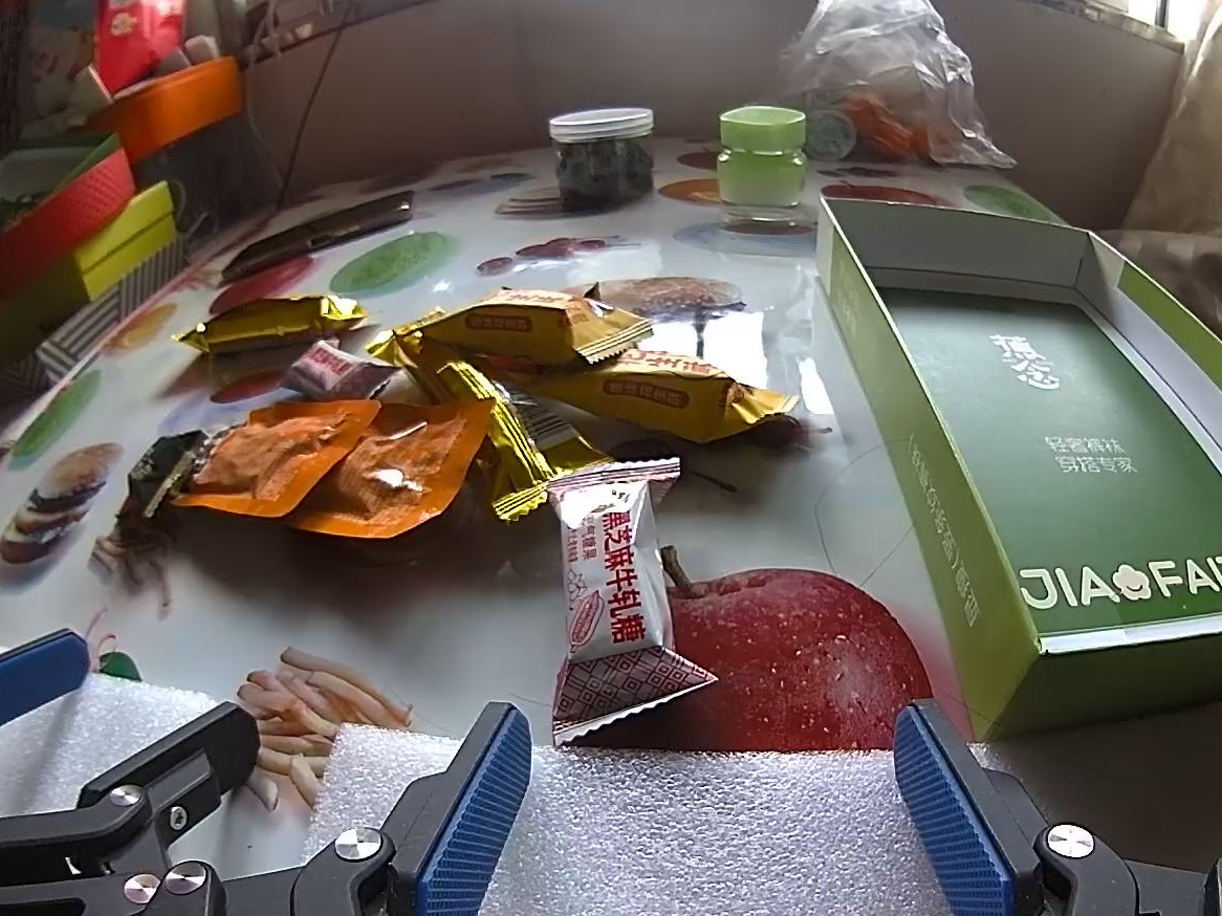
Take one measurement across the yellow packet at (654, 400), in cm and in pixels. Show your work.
Real size ≈ 2.4 cm
Edge pixels: (647, 428), (667, 353)
Size in pixels = √((667 - 647)² + (428 - 353)²) = 78 px
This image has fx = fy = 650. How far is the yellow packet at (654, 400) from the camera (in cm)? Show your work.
Distance from the camera = focal length · real size / size in pixels = 650 · 2.4 / 78 = 20.0 cm
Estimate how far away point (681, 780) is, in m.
0.119
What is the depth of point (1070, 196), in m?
0.583
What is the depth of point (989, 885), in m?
0.068
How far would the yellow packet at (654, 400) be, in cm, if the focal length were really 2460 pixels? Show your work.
Distance from the camera = focal length · real size / size in pixels = 2460 · 2.4 / 78 = 75.7 cm
